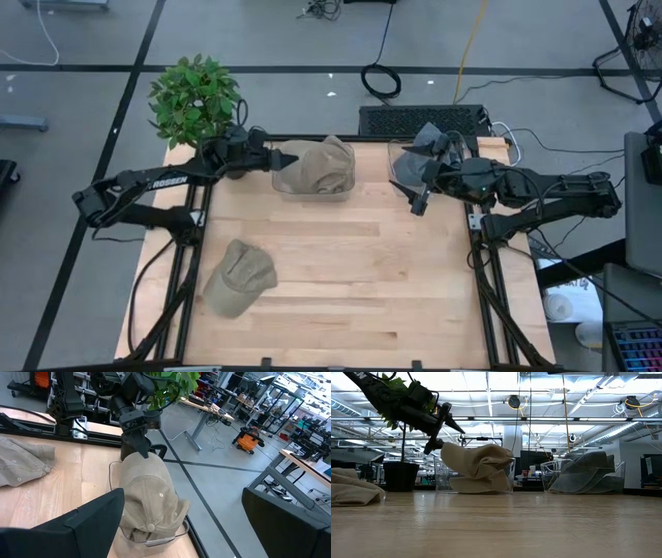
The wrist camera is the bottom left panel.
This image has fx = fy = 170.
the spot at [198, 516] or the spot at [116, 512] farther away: the spot at [198, 516]
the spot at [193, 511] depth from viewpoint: 1.79 m
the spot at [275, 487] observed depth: 2.47 m
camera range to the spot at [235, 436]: 4.59 m
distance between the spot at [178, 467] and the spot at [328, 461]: 1.74 m
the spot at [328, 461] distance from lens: 1.89 m
